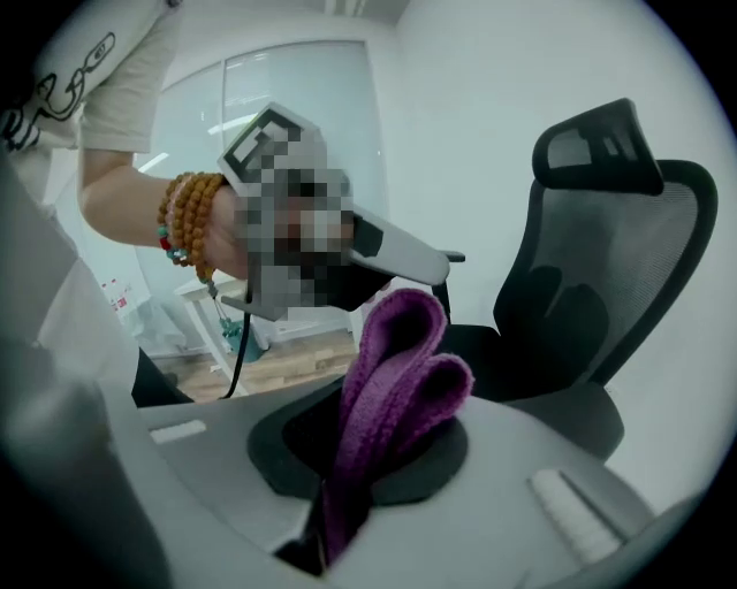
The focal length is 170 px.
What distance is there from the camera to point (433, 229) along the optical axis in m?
1.277

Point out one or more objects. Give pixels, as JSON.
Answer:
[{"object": "folded purple cloth", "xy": [396, 369]}]

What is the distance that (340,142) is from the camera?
3.525ft

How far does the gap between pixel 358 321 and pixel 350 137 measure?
1.328 metres

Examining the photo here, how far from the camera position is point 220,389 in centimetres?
107.5

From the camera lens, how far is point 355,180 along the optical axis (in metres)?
1.203

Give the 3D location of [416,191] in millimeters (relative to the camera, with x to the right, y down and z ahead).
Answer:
(414, -801, 1293)

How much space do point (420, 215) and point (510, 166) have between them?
853 millimetres

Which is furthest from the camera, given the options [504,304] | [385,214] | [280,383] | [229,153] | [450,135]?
[385,214]

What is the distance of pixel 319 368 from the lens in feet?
3.863

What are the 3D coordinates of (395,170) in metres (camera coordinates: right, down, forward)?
(0.236, -0.935, 1.214)

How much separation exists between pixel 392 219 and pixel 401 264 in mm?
1374

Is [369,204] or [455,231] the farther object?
[369,204]

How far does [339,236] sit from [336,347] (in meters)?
1.342

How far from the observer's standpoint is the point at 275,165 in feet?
0.282

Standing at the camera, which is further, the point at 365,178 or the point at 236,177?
the point at 365,178

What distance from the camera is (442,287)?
0.644 meters

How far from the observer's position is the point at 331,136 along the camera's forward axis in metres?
1.045
